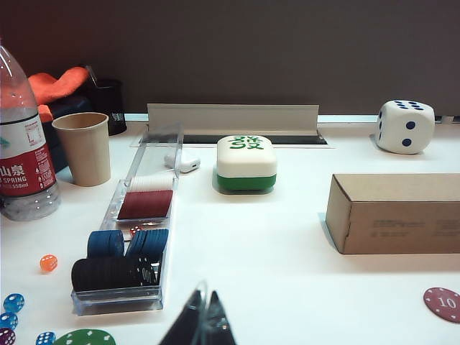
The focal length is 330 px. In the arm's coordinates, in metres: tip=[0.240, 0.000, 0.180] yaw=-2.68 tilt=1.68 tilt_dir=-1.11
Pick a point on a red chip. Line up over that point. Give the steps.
Red chip: at (443, 304)
Going straight down, the gripper lands: below the image
Offset right in the image ~ 0.192 m
Offset up in the image ~ 0.158 m
Image right, in the arm's axes = (cos(yaw), sin(yaw)) = (cos(-2.68), sin(-2.68)) = (-0.895, -0.445)
Image up, in the arm's axes = (-sin(yaw), cos(yaw)) = (0.445, -0.895)
Move = offset right * image right + offset up * image up = 0.192 * (-0.895, -0.445) + 0.158 * (0.445, -0.895) = (-0.102, -0.227) m
Goal = tip + move = (0.240, 0.000) + (-0.102, -0.227) = (0.138, -0.227) m
Length of the move = sqrt((-0.102)**2 + (-0.227)**2) = 0.249 m
Lined up before moving (within 0.02 m)? 0.249 >= 0.02, so no
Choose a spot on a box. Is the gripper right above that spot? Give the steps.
Box: at (395, 212)
Going straight down, the gripper lands: below the image
Offset right in the image ~ 0.169 m
Offset up in the image ~ 0.225 m
Image right, in the arm's axes = (cos(yaw), sin(yaw)) = (cos(-2.68), sin(-2.68)) = (-0.895, -0.445)
Image up, in the arm's axes = (-sin(yaw), cos(yaw)) = (0.445, -0.895)
Move = offset right * image right + offset up * image up = 0.169 * (-0.895, -0.445) + 0.225 * (0.445, -0.895) = (-0.051, -0.277) m
Goal = tip + move = (0.240, 0.000) + (-0.051, -0.277) = (0.189, -0.277) m
Length of the move = sqrt((-0.051)**2 + (-0.277)**2) = 0.282 m
Lined up (within 0.02 m)? 0.282 >= 0.02, so no
